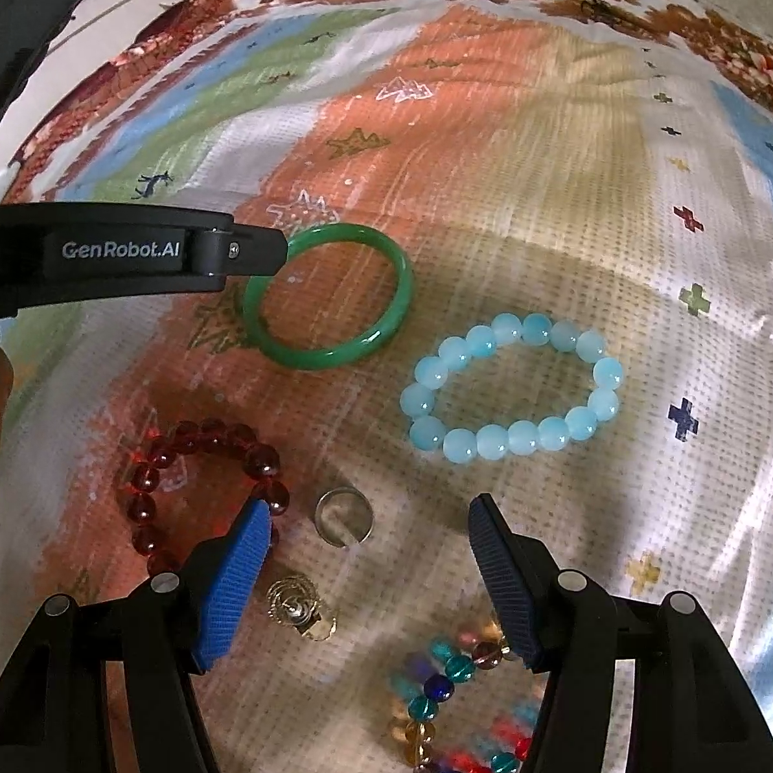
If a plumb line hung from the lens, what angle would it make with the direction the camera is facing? 24°
